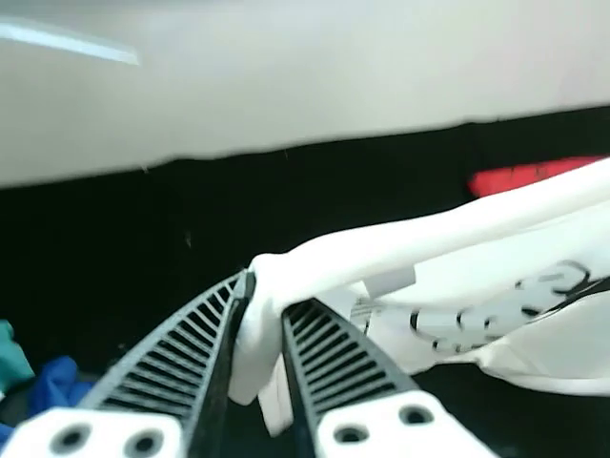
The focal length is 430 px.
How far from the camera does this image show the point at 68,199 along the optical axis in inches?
22.02

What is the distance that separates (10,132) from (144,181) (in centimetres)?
15.2

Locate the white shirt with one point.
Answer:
(496, 287)

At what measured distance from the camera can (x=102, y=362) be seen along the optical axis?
0.47m

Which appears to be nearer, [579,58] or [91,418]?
[91,418]

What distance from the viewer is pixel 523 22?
0.46 metres

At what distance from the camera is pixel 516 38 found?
1.557 feet

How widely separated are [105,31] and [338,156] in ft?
0.96

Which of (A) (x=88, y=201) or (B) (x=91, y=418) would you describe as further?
(A) (x=88, y=201)

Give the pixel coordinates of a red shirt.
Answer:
[534,174]

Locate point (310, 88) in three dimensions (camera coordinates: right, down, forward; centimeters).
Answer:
(0.6, -15.9, 48.4)

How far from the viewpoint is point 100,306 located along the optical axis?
50.9cm

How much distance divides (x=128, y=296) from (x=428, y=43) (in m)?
0.44

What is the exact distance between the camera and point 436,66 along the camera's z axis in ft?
1.60

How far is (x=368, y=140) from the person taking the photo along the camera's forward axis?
1.831ft

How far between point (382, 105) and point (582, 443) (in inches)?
15.29

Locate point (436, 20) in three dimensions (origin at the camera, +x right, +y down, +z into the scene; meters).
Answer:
(0.135, -0.215, 0.444)

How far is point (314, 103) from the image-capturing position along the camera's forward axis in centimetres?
49.9
